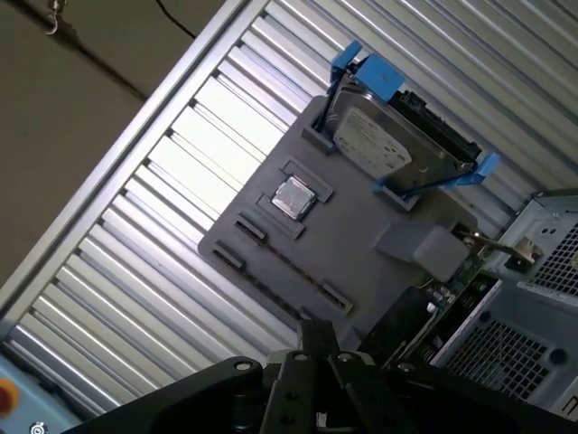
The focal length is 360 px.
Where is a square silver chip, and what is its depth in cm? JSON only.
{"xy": [293, 198], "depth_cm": 35.5}
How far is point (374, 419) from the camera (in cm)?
7.5
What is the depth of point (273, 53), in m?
0.370
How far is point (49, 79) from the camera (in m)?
1.118
